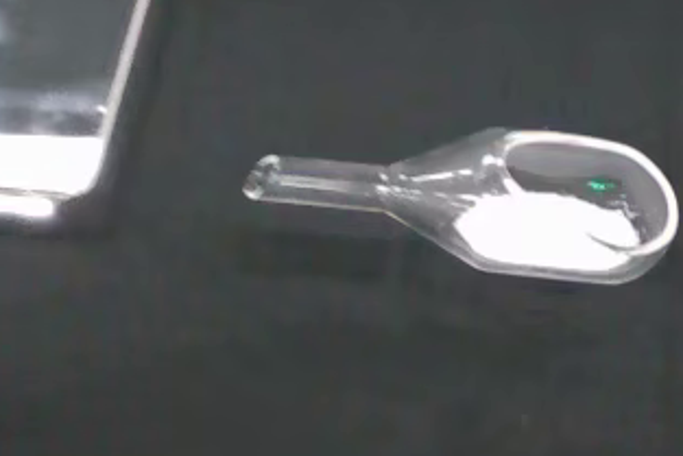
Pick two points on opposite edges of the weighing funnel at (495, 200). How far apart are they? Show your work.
True size: about 11.0 cm
Edge pixels: (248, 178), (676, 217)
Size in the image = sqrt((676 - 248)^2 + (217 - 178)^2) = 430 px
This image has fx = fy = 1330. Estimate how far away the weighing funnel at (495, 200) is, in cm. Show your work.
Distance = focal length * true size / size in the image = 1330 * 11.0 / 430 = 34.0 cm
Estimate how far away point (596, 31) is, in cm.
37.6
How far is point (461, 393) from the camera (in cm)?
31.3
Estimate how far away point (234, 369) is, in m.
0.32
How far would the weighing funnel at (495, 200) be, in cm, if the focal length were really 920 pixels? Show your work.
Distance = focal length * true size / size in the image = 920 * 11.0 / 430 = 23.5 cm
